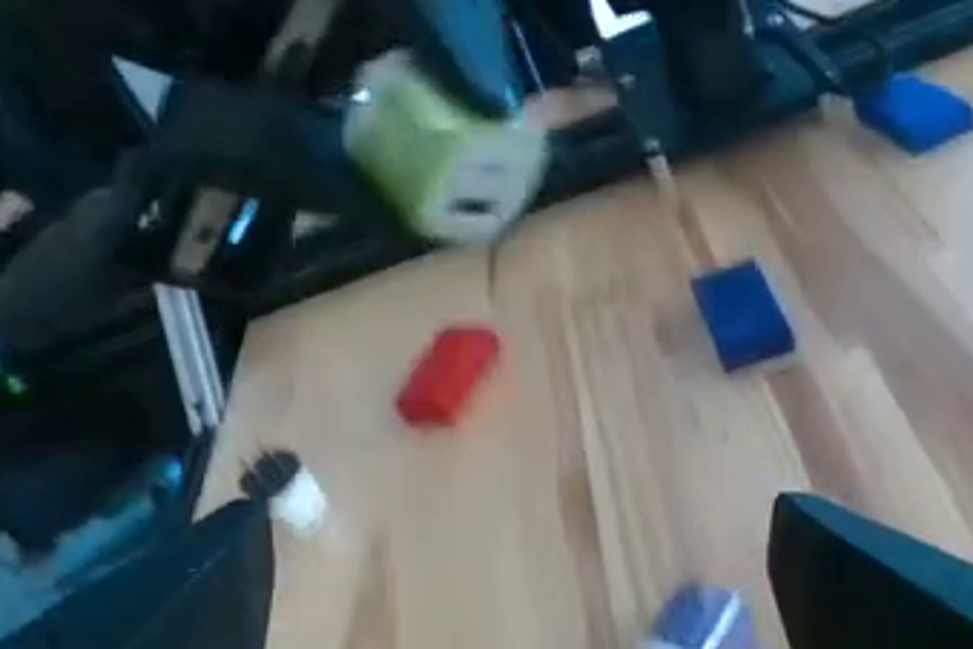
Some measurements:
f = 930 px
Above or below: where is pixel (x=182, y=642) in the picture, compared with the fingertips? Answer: below
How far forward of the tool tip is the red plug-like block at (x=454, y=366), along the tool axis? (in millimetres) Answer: 377
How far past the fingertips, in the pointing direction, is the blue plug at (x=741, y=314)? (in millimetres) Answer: 323
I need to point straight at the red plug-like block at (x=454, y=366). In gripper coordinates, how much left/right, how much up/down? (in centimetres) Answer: left by 1.0, down by 11.9
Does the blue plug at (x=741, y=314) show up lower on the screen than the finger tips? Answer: no
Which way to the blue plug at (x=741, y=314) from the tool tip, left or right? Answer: right
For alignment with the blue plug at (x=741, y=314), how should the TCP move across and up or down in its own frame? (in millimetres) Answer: right by 124, down by 73
